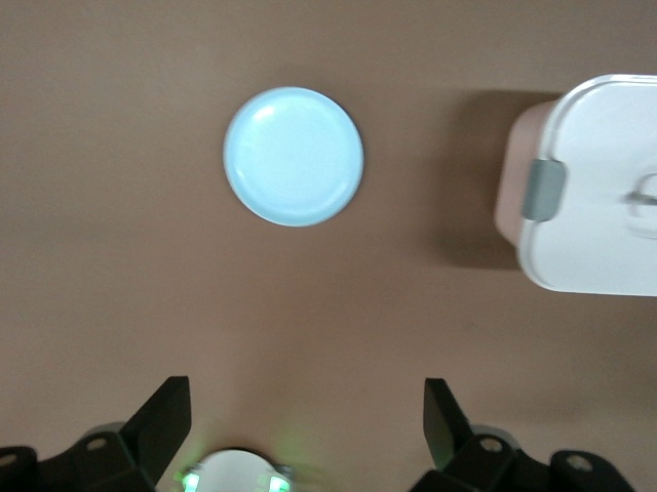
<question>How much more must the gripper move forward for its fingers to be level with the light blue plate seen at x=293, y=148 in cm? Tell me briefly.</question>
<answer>40.2 cm in the pointing direction.</answer>
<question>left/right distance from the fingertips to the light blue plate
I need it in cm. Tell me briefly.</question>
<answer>4.4 cm left.</answer>
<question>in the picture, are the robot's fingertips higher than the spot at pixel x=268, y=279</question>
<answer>No.</answer>
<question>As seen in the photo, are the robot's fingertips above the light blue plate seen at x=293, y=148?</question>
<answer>No.</answer>
